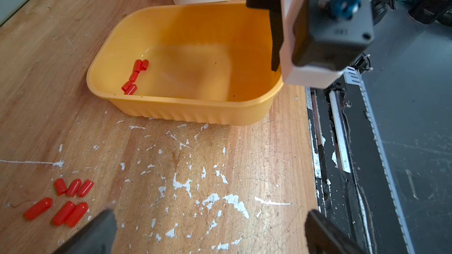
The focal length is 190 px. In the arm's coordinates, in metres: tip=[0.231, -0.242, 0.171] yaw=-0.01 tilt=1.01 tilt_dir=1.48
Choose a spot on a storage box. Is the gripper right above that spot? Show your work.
Storage box: pixel (185, 114)
Spot straight below the gripper: (191, 227)
Error right in the image ≈ -0.015 m
Error up in the image ≈ 0.117 m
Image right, in the arm's axes = (cos(yaw), sin(yaw)) = (cos(-0.01), sin(-0.01)) = (1.000, -0.010)
Image up, in the arm's axes = (-sin(yaw), cos(yaw)) = (0.010, 1.000)
Move = error right × image right + error up × image up = -0.015 × (1.000, -0.010) + 0.117 × (0.010, 1.000) = (-0.014, 0.117) m
New position = tip + move = (0.231, -0.242) + (-0.014, 0.117) = (0.217, -0.125) m
Length of the move = √((-0.014)² + 0.117²) = 0.118 m
Lined up (within 0.02 m)? 0.118 ≥ 0.02, so no
